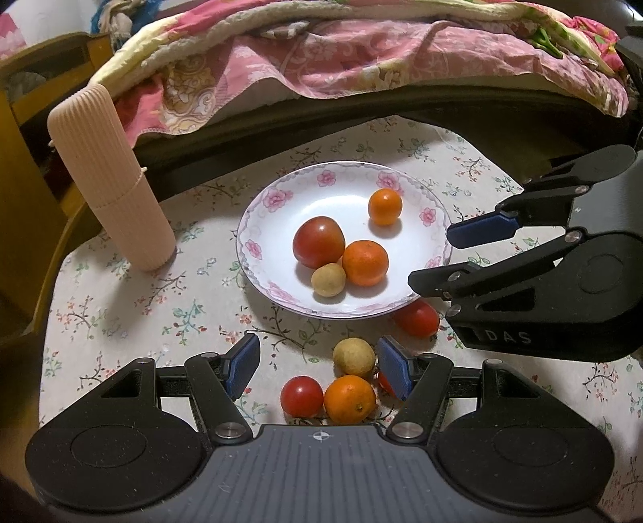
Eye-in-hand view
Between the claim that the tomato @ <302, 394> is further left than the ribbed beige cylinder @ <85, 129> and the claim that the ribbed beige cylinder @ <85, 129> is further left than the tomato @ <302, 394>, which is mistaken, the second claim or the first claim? the first claim
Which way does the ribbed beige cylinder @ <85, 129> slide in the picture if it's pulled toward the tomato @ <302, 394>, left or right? right
